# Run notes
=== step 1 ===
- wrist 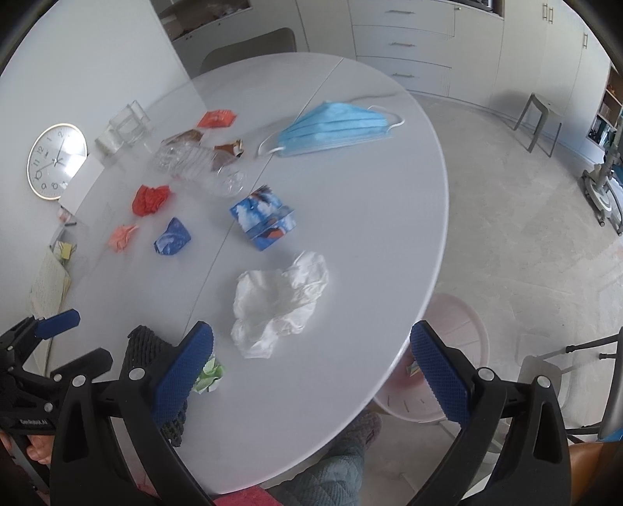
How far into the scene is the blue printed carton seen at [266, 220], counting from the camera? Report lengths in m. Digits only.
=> 0.235
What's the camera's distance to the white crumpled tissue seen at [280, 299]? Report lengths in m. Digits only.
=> 0.224
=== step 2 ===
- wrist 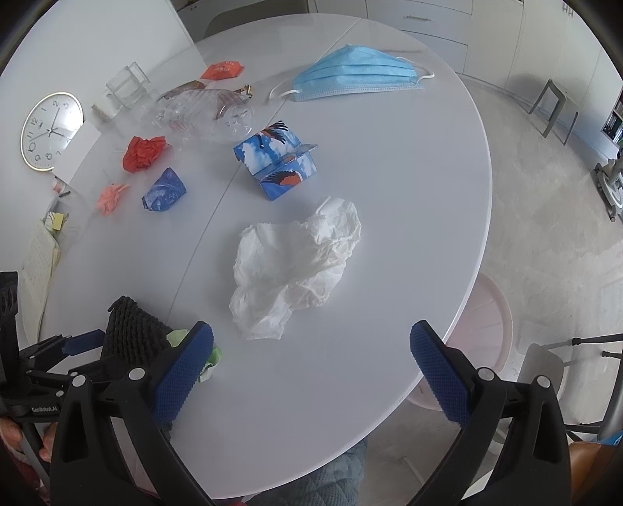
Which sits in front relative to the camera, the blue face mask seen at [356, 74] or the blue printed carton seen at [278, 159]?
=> blue printed carton
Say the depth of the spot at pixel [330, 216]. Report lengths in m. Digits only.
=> 0.161
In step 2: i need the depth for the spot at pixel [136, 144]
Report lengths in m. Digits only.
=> 0.237
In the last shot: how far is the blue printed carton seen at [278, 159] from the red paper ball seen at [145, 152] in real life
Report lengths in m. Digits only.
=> 0.226
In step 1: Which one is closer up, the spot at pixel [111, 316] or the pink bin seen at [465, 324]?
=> spot at pixel [111, 316]
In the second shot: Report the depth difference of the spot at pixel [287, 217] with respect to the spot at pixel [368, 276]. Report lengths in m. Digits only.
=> 0.030
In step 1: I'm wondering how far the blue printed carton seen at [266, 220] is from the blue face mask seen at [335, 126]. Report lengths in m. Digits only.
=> 0.175
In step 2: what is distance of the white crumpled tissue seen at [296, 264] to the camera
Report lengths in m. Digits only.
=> 0.172
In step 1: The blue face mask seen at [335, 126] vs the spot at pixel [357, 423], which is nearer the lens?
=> blue face mask seen at [335, 126]
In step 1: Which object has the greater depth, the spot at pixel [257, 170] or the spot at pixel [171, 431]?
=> spot at pixel [257, 170]
